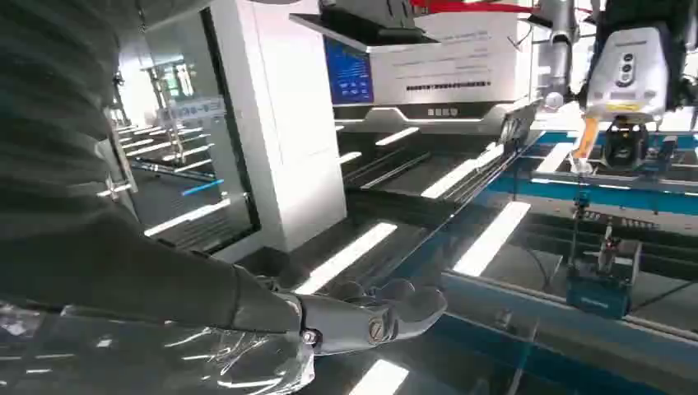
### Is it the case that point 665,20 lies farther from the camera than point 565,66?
no

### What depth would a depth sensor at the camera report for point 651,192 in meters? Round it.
It's about 3.5 meters away.

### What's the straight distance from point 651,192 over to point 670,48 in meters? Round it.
approx 2.8 meters

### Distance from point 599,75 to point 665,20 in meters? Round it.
I'd say 0.3 meters.

